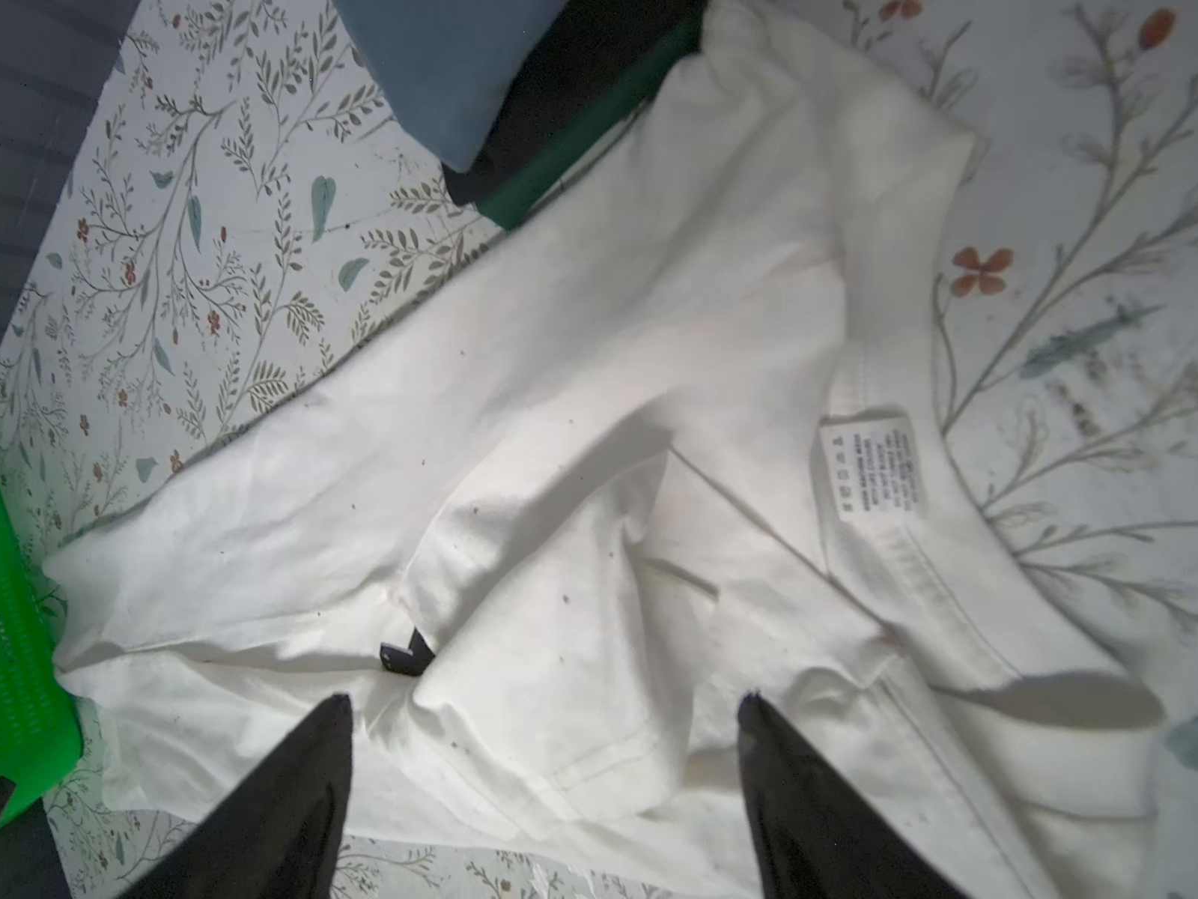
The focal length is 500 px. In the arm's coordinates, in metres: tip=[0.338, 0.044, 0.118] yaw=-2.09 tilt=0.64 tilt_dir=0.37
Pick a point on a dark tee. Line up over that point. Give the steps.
Dark tee: pixel (536, 102)
Going straight down, the gripper lands at: (683, 559)
Offset right in the picture: about -0.041 m
Offset up in the picture: about 0.147 m
Picture right, in the arm's axes = (cos(yaw), sin(yaw)) = (cos(-2.09), sin(-2.09)) = (-0.496, -0.868)
Picture up, in the arm's axes = (-sin(yaw), cos(yaw)) = (0.868, -0.496)
Move = offset right * picture right + offset up * picture up = -0.041 * (-0.496, -0.868) + 0.147 * (0.868, -0.496) = (0.148, -0.037) m
New position = tip + move = (0.338, 0.044) + (0.148, -0.037) = (0.486, 0.007) m
Length of the move = sqrt(0.148^2 + (-0.037)^2) = 0.153 m
Lined up before moving (within 0.02 m)? 0.153 >= 0.02, so no
